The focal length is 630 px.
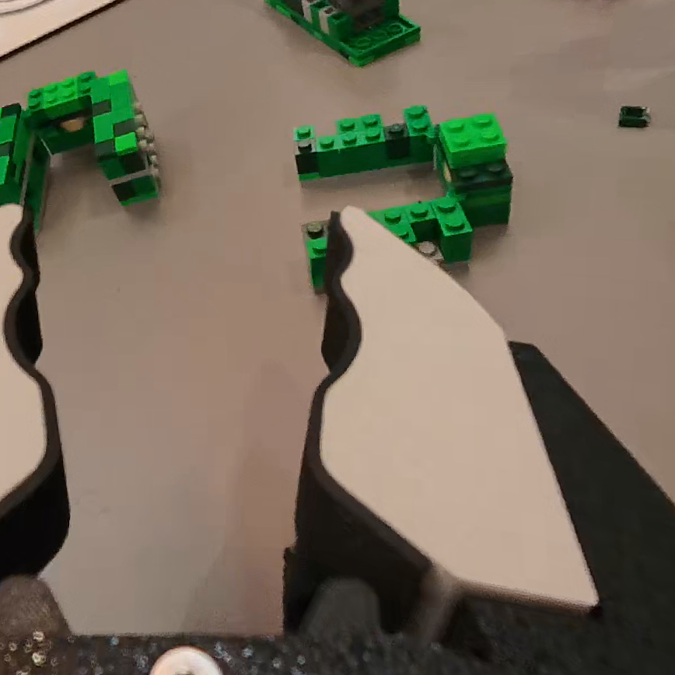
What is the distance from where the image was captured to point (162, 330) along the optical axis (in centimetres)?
20.3

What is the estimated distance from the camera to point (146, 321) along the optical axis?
206 mm

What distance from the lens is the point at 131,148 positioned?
0.212 m

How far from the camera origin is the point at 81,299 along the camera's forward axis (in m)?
0.214

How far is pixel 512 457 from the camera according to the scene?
84mm

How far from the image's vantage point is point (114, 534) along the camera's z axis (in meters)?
0.166

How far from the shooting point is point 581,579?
73 mm

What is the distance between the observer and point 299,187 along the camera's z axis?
238 millimetres

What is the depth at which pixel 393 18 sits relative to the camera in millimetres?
289
